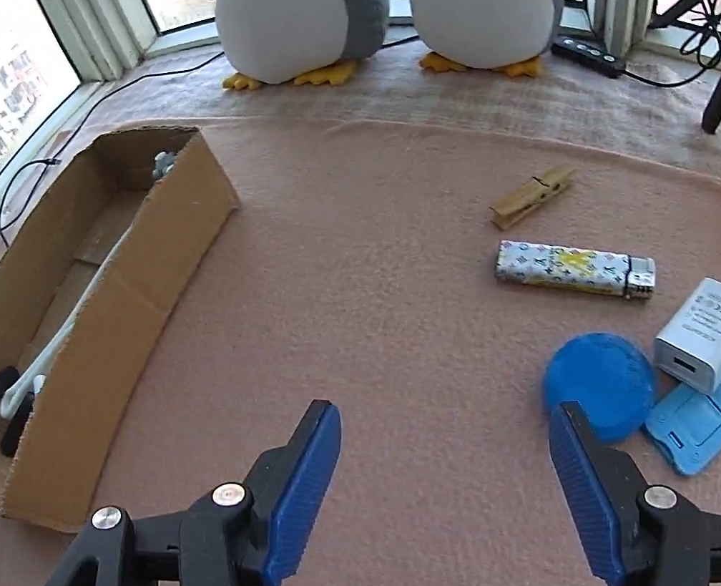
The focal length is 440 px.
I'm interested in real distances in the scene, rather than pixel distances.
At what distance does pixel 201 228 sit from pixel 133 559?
235 millimetres

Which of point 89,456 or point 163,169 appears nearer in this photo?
point 89,456

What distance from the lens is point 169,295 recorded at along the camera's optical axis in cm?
25.8

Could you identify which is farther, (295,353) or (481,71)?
(481,71)

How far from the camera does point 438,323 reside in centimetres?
21.4

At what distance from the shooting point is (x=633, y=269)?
188 millimetres

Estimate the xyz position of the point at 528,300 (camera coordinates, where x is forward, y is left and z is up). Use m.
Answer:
(0.206, -0.082, -0.004)

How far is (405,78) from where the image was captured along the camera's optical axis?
0.348 metres

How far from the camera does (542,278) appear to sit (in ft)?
0.662

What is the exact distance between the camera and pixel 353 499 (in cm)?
17.9

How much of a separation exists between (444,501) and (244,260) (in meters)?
0.184

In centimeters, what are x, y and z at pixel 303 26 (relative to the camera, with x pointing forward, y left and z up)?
(33.5, 5.9, 23.0)

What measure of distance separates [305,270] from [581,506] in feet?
0.666

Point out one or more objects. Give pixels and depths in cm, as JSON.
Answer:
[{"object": "box", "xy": [156, 257], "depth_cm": 24.1}, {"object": "blue round disc", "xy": [599, 378], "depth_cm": 16.3}, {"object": "white charger", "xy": [710, 332], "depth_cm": 14.3}, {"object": "patterned lighter", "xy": [574, 271], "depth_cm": 19.6}, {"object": "wooden clothespin", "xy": [531, 196], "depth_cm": 22.6}]

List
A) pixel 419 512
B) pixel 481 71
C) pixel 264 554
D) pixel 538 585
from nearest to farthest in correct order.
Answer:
pixel 264 554 → pixel 538 585 → pixel 419 512 → pixel 481 71

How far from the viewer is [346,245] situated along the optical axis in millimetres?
256

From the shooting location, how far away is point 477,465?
6.79 inches

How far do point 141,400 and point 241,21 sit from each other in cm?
32.8
